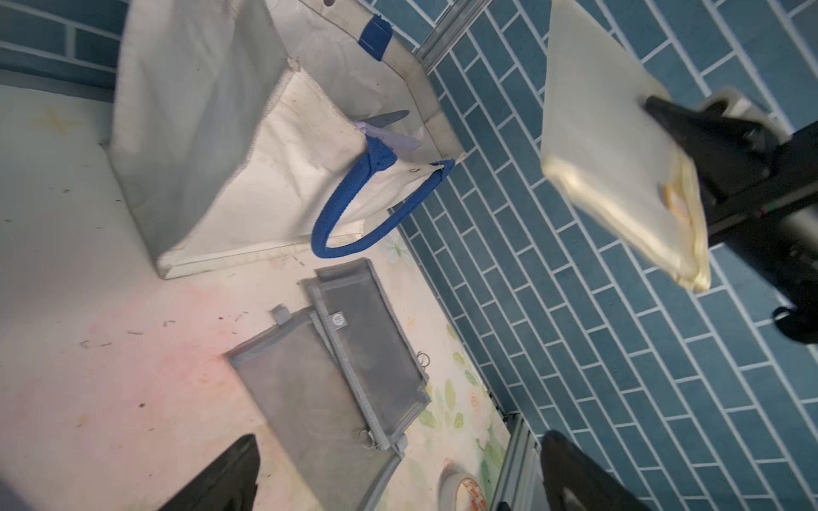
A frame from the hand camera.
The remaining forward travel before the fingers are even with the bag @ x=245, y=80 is 6.7in.
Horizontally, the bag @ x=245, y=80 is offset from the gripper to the left.
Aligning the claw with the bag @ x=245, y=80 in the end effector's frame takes 4.2in left and 4.3in up.
